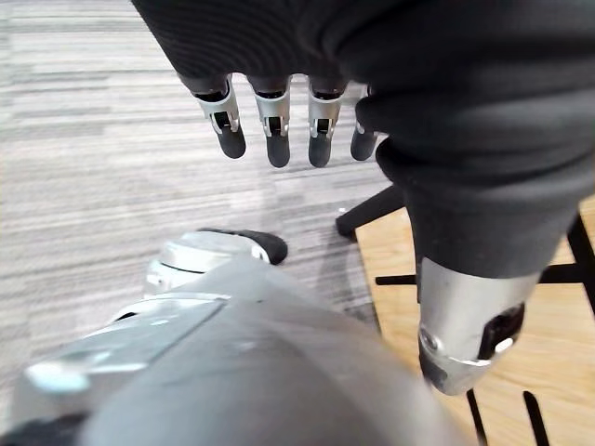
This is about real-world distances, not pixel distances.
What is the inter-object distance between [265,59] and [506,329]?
0.336 ft

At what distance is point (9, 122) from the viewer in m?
0.556

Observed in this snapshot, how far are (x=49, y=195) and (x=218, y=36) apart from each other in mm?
672

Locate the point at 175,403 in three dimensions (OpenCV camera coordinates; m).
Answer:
(-0.053, 0.070, 0.115)

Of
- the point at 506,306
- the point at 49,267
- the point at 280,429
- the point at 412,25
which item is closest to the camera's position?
the point at 412,25

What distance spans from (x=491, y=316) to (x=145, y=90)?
774mm

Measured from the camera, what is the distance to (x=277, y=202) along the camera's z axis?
25.74 inches

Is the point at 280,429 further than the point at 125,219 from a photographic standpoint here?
No

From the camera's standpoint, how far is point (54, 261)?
20.61 inches

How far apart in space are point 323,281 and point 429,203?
0.593 m

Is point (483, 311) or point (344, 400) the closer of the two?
point (483, 311)

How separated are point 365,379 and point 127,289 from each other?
0.540 meters

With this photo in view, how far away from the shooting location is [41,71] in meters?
0.592

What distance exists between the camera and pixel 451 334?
0.288 feet

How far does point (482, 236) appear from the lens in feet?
0.205

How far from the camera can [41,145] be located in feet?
1.842

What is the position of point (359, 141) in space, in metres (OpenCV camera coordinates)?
(0.032, -0.054, 0.169)

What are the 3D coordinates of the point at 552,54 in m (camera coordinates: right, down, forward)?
(0.035, -0.025, 0.039)

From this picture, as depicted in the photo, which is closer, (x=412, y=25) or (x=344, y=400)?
(x=412, y=25)

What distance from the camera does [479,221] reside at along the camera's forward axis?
0.060 meters

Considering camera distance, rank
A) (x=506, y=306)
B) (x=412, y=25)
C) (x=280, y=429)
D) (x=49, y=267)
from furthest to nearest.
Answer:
(x=49, y=267), (x=280, y=429), (x=506, y=306), (x=412, y=25)

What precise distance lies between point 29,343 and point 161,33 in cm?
65.8

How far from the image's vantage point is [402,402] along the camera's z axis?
0.162 m
